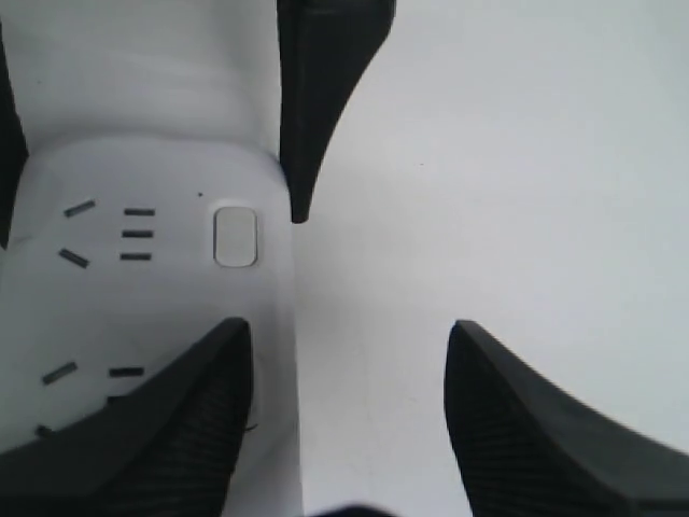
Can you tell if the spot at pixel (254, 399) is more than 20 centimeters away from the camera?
No.

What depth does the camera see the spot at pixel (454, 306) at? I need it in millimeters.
194 millimeters from the camera.

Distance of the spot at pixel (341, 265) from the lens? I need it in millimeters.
Approximately 188 millimeters.

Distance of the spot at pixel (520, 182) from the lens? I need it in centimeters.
Roughly 22.2 centimeters from the viewpoint.

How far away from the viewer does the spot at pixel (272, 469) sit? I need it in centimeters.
12.4 centimeters, roughly.

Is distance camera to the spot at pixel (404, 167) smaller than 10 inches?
Yes.

